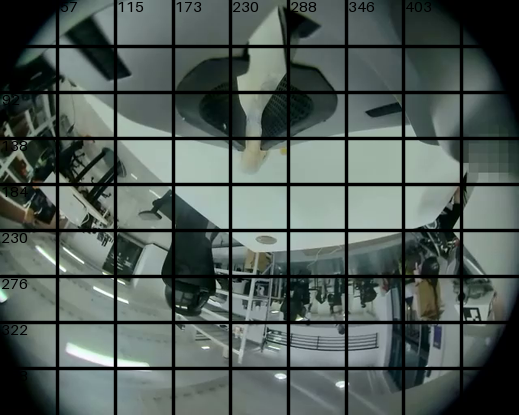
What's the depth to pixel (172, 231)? That's 288.0 cm.
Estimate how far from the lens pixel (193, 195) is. 22.3 cm, roughly.
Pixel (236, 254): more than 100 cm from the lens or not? yes
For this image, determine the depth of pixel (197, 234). The depth is 75.0 cm.
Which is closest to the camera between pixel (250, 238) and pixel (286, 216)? Should be pixel (286, 216).
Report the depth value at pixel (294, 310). 217.5 cm, roughly.
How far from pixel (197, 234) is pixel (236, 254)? Around 192.6 cm.
